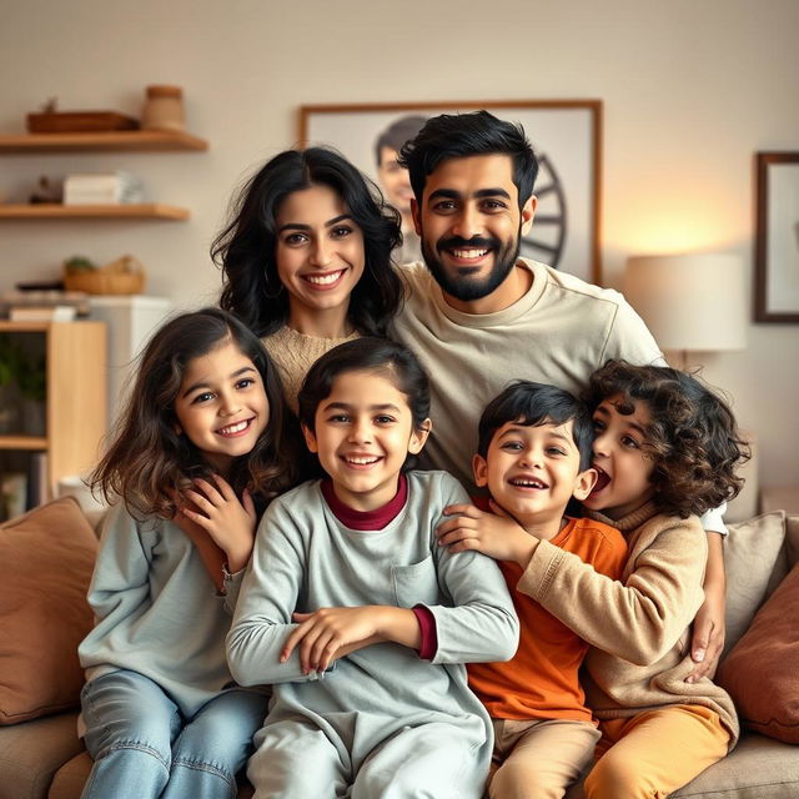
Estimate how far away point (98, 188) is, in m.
4.90
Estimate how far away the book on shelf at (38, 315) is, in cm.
471.5
